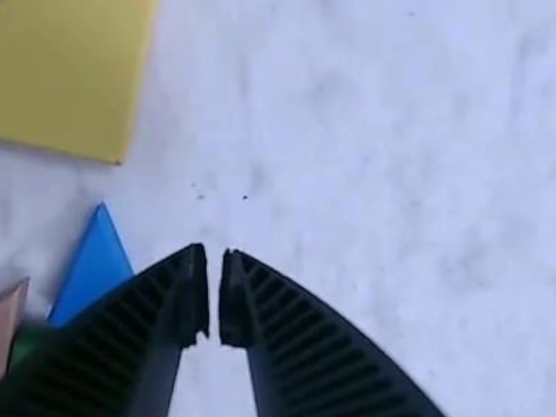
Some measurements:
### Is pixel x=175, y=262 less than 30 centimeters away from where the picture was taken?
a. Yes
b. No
a

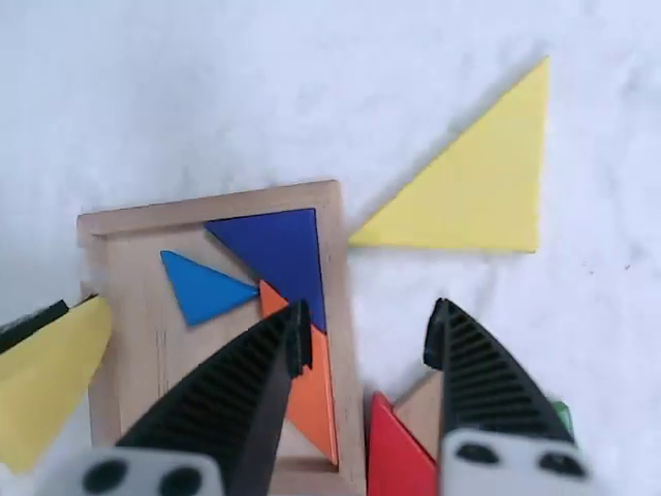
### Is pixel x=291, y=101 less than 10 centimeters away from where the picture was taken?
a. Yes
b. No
b

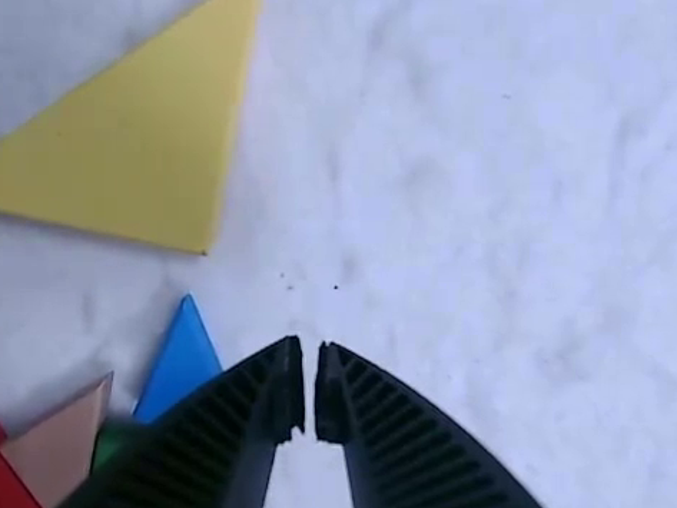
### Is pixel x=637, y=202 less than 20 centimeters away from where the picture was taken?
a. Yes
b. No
a

